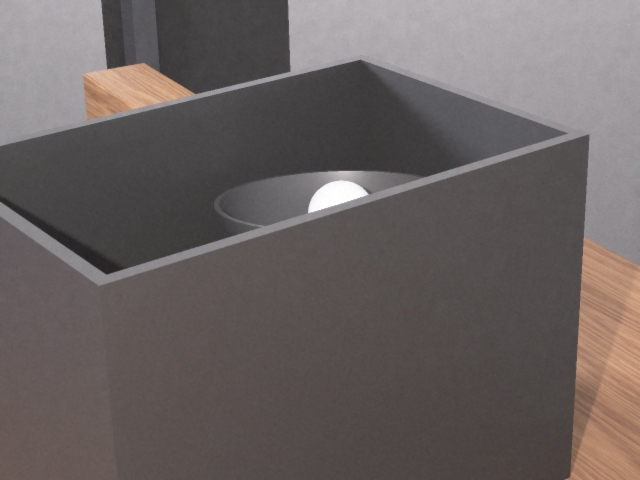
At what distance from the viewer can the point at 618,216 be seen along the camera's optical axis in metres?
2.81

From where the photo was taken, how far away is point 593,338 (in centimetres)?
101.9

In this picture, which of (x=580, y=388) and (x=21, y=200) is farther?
(x=580, y=388)

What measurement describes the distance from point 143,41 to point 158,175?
2084 millimetres

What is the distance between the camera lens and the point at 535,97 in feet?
11.49

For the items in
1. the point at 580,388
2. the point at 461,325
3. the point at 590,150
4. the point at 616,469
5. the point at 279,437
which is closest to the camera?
the point at 279,437

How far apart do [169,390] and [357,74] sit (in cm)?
32.7

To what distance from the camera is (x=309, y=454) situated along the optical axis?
2.351ft

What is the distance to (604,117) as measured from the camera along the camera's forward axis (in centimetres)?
335.4

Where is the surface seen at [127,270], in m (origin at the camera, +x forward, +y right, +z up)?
(0.621, -0.085, -0.013)

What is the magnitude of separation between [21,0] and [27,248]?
158.25 inches

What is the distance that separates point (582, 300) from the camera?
1075 millimetres

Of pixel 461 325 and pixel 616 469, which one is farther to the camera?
pixel 616 469

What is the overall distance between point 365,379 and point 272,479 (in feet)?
0.23

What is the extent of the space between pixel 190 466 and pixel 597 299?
1.614ft

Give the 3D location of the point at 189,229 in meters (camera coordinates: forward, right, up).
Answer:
(0.867, -0.080, 0.006)

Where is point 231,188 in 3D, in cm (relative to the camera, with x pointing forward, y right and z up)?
(84.3, -5.3, 3.1)

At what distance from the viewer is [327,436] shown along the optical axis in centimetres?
72.0

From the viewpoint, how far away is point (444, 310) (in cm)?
74.3

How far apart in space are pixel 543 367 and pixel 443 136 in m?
0.15

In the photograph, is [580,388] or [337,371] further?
[580,388]

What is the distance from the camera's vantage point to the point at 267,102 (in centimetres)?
87.2

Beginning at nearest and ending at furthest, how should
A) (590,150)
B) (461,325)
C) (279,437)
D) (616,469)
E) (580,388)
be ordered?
(279,437) → (461,325) → (616,469) → (580,388) → (590,150)
